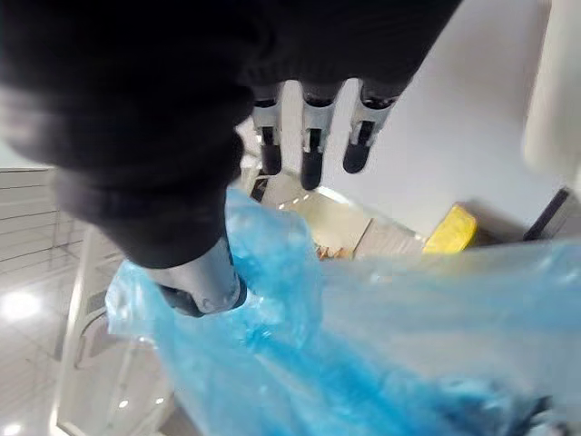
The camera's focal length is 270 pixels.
[request] Which is farther from the spot the photo was taken from, the surface at <203, 327> or the surface at <390, 42>?
[reply] The surface at <203, 327>
[request] What's the camera depth reading for the surface at <241, 257>?
[reply] Around 14.0 cm
[request] Guess how far the surface at <234, 235> is from the lens.
[reply] Around 13.9 cm
